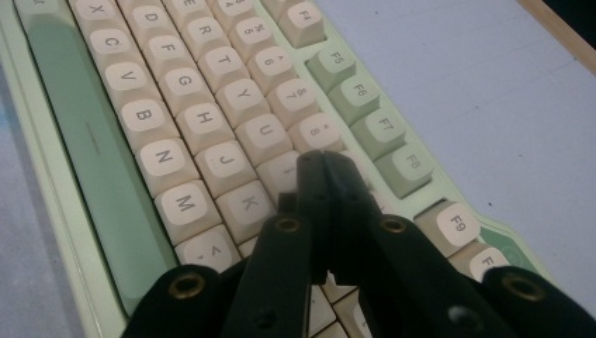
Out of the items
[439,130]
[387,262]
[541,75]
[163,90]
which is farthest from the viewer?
[541,75]

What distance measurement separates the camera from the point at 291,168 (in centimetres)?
11.4

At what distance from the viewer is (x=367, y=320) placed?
74mm

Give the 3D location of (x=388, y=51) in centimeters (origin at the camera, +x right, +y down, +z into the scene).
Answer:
(6.3, -8.1, 21.1)

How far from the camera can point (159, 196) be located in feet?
0.333

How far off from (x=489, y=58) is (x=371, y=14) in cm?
10.1

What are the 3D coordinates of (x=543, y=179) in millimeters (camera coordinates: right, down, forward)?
(157, 7, 193)

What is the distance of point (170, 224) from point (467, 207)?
11.3 cm

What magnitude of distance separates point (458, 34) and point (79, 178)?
271mm

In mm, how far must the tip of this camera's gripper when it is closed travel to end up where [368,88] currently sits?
51

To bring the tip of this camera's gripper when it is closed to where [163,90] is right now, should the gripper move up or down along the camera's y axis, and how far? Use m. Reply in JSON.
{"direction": "up", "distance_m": 0.038}

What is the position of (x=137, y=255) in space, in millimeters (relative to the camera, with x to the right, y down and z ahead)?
(-49, 26, 92)

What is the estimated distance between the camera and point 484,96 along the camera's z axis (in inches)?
8.48

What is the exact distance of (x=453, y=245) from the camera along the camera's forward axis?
0.111 metres

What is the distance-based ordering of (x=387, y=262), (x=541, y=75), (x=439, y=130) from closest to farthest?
(x=387, y=262)
(x=439, y=130)
(x=541, y=75)

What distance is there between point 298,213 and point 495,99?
20.6 cm

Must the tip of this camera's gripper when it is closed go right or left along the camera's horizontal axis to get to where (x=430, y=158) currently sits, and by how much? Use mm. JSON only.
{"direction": "right", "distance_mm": 50}

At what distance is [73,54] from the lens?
118 mm

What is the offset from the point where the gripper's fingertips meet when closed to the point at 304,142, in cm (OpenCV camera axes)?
(-0.6, -1.7, 0.7)

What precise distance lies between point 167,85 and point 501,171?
0.192 metres

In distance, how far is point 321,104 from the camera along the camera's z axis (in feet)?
0.433

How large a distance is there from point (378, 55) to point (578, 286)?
175mm

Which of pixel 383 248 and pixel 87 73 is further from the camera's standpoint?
pixel 87 73

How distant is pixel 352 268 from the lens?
0.080 m

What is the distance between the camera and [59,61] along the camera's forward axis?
0.115 metres

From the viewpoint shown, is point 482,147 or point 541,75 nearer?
point 482,147

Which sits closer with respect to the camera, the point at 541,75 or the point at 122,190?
the point at 122,190
